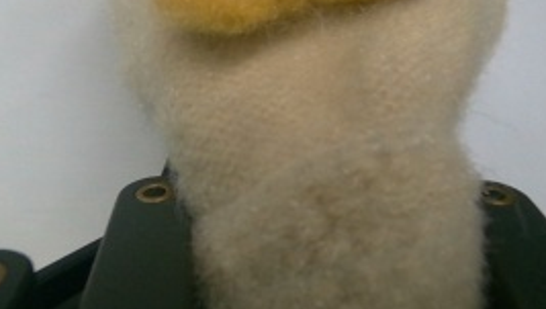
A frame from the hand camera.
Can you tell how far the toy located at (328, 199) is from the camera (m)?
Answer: 0.067
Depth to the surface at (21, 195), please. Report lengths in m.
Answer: 0.156
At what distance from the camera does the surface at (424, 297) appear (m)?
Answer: 0.064
